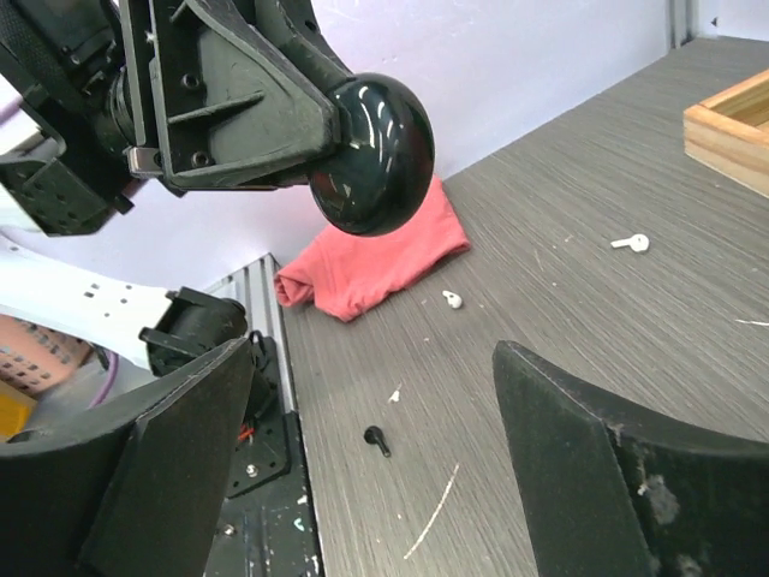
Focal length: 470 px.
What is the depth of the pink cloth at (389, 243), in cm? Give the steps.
Real size: about 24.1 cm
Endpoints: (285, 305), (451, 207)
Size in the image = sqrt((451 - 285)^2 + (305 - 207)^2) = 193 px
Distance = focal length * real size / size in the image = 470 * 24.1 / 193 = 58.7 cm
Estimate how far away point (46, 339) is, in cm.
71.4
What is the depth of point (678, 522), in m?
0.06
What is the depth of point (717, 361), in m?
0.34
